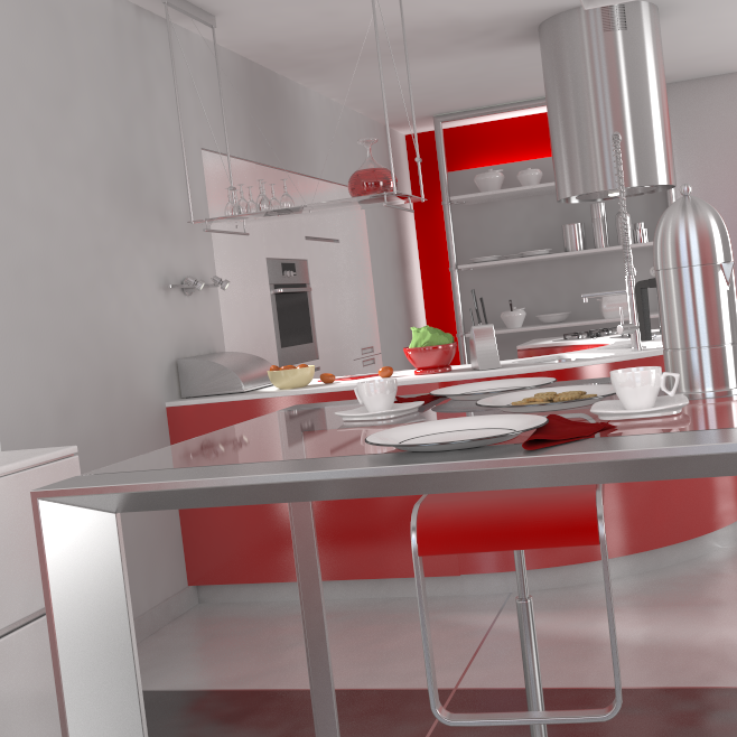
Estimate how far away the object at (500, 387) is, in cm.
168.2
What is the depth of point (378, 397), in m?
1.518
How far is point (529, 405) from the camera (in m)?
1.420
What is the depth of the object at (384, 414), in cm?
154.1
